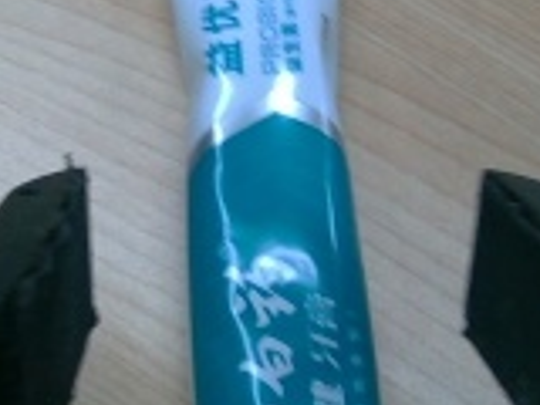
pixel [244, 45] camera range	150 millimeters
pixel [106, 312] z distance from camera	149 millimeters
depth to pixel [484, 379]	152 millimeters
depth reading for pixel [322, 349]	129 millimeters
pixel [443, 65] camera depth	174 millimeters
